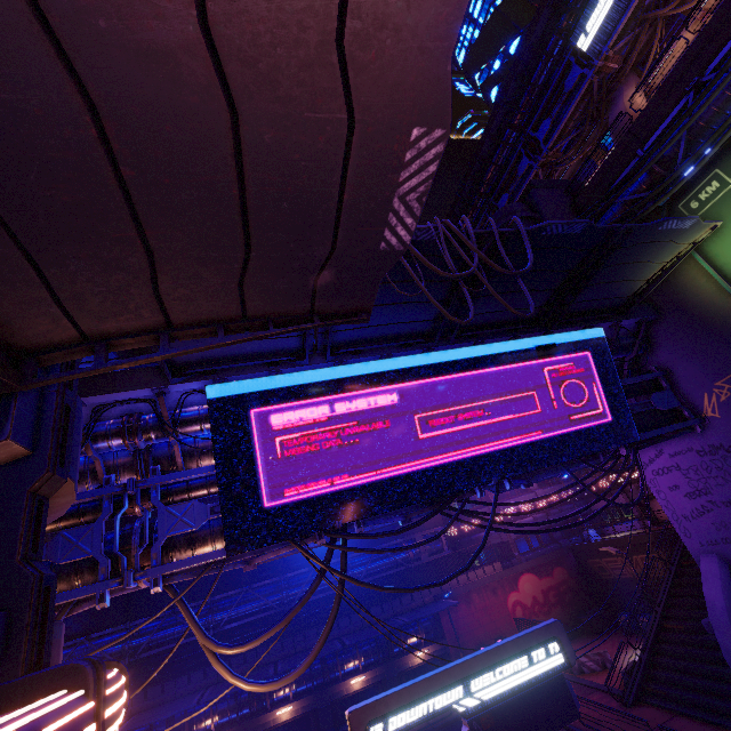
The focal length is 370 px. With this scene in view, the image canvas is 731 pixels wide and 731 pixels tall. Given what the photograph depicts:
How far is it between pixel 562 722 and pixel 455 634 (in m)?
24.2

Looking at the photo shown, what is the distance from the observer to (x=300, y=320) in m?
4.88

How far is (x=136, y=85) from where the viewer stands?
2365 millimetres

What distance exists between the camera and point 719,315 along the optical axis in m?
13.5

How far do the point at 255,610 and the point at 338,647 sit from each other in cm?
657

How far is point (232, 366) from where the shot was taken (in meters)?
10.2

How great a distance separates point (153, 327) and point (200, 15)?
9.94 feet

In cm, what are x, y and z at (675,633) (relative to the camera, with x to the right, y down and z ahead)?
(1661, 1435, 1958)

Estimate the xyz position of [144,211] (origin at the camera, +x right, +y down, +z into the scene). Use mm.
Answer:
(-1865, -1296, 3084)

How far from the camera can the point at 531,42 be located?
3388 cm

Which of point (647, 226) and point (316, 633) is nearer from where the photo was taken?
point (647, 226)

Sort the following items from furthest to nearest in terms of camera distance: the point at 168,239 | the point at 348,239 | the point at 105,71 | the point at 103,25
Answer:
1. the point at 348,239
2. the point at 168,239
3. the point at 105,71
4. the point at 103,25

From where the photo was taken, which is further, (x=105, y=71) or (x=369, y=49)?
(x=369, y=49)

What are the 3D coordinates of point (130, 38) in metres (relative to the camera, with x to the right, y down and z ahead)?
(-1.40, -1.95, 2.18)

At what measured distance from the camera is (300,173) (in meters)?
3.16

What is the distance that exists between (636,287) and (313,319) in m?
14.2

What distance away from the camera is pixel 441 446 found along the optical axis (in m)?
11.1

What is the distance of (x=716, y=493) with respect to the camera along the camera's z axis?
14414mm

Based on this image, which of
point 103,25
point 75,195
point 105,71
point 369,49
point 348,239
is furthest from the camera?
point 348,239

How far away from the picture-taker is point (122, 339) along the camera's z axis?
13.8ft

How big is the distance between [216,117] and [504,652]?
10791 mm

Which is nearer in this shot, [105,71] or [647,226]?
[105,71]

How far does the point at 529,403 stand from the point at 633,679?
60.8 ft
